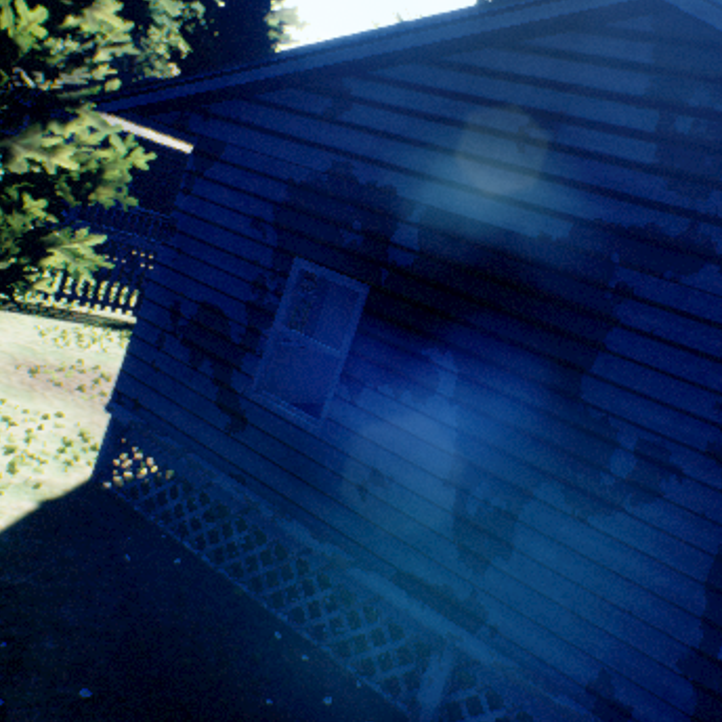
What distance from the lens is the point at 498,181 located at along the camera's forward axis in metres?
5.94

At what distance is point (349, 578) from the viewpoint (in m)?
6.89

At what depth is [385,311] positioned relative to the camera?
261 inches

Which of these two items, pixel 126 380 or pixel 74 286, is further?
pixel 74 286

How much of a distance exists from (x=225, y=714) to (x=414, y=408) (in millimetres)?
2862

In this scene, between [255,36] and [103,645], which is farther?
[255,36]

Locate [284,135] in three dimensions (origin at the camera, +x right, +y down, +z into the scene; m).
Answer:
(-0.82, -2.53, 7.45)

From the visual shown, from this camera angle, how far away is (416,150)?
21.2 feet

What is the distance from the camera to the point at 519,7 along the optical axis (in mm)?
5249

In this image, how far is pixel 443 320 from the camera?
245 inches

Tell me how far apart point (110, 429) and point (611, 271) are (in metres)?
6.37

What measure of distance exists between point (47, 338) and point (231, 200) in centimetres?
727

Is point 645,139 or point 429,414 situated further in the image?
point 429,414

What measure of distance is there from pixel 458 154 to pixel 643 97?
1.76 meters

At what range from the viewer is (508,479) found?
19.1 feet

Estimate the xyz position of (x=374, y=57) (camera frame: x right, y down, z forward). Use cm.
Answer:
(14, -290, 619)

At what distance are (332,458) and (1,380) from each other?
6.76 meters

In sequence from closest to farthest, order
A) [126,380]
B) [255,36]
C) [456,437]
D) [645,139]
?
1. [645,139]
2. [456,437]
3. [126,380]
4. [255,36]

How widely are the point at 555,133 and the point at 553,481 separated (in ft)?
9.95

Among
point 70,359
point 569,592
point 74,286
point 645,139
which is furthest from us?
point 74,286

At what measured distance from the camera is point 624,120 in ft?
17.3

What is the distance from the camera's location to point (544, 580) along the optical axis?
5.64 metres

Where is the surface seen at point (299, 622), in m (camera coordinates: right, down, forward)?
(-0.57, 2.63, 7.37)
